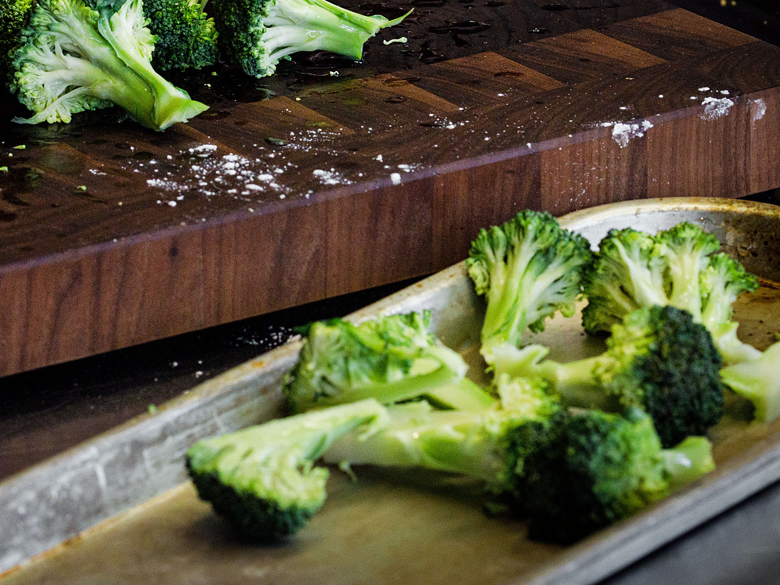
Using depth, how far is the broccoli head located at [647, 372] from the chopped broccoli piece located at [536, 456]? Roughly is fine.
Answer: 5 cm.
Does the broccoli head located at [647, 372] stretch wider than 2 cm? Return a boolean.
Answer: True
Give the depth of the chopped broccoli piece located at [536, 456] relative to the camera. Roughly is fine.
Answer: 56 cm.
